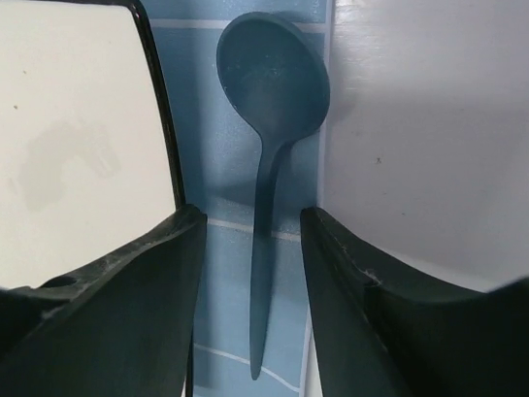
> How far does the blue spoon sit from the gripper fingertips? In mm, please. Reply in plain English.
Measured from the fingertips, the blue spoon is 56 mm away.
